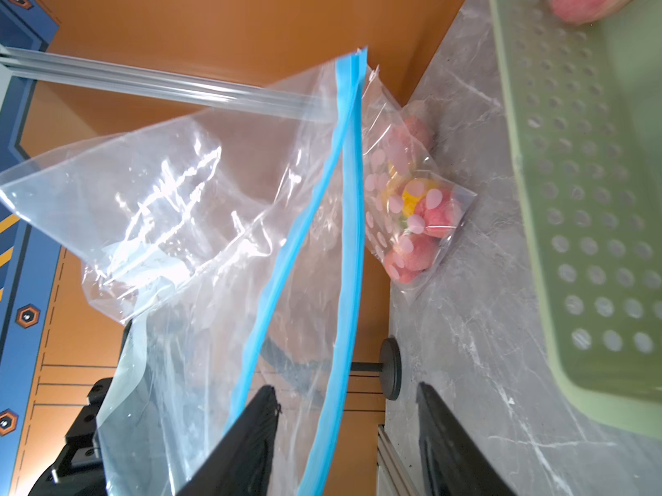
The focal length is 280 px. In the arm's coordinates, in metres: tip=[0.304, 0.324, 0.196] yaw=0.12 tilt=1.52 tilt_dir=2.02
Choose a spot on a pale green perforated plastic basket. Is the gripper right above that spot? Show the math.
Pale green perforated plastic basket: pixel (628, 94)
Going straight down, the gripper lands at: (608, 417)
Gap right in the picture ≈ 0.065 m
Gap up in the picture ≈ 0.160 m
Picture right, in the arm's axes = (cos(yaw), sin(yaw)) = (cos(0.12), sin(0.12)) = (0.993, 0.120)
Picture up, in the arm's axes = (-sin(yaw), cos(yaw)) = (-0.120, 0.993)
Move = gap right · picture right + gap up · picture up = 0.065 · (0.993, 0.120) + 0.160 · (-0.120, 0.993) = (0.045, 0.167) m
Target = tip + move = (0.304, 0.324) + (0.045, 0.167) = (0.349, 0.491) m
Length of the move = √(0.045² + 0.167²) = 0.173 m
Lined up (within 0.02 m)? 0.173 ≥ 0.02, so no
